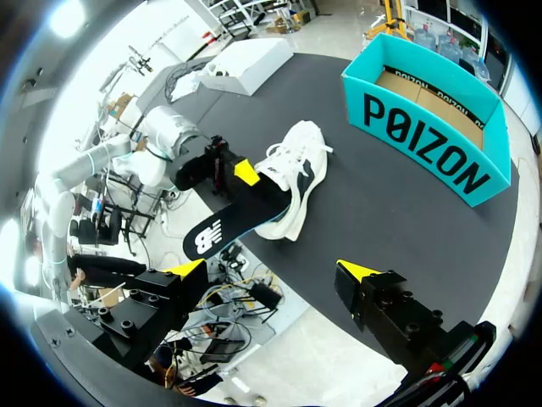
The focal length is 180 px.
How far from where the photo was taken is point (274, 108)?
0.52 metres

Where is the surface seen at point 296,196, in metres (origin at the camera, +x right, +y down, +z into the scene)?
(0.047, -0.007, 0.342)

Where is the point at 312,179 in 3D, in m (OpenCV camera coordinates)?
(0.085, -0.044, 0.377)

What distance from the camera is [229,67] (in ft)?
2.18

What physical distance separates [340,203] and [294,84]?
0.44 metres

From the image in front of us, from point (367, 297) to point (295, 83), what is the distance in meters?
0.64

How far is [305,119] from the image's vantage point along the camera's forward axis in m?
0.46

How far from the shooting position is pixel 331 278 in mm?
334

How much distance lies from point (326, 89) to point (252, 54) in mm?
418

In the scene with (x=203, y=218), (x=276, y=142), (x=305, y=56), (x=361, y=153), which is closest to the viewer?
(x=361, y=153)

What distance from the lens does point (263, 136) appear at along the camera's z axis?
50.5 centimetres

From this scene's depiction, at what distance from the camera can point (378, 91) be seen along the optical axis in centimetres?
23.8

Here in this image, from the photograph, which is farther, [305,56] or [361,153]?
[305,56]

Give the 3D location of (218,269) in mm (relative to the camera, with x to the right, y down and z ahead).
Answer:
(-377, 481, 1146)

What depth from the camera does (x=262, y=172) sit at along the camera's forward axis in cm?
33.9

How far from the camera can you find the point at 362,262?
1.035ft

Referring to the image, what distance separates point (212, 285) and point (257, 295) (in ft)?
1.07

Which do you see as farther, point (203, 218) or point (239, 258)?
point (203, 218)

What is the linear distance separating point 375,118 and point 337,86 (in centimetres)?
22.3

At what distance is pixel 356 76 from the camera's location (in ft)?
1.00

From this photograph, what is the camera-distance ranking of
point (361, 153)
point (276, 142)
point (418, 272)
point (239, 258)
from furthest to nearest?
point (239, 258) > point (276, 142) > point (361, 153) > point (418, 272)

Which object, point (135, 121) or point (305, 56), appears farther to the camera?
point (135, 121)

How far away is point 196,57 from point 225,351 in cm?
593.6
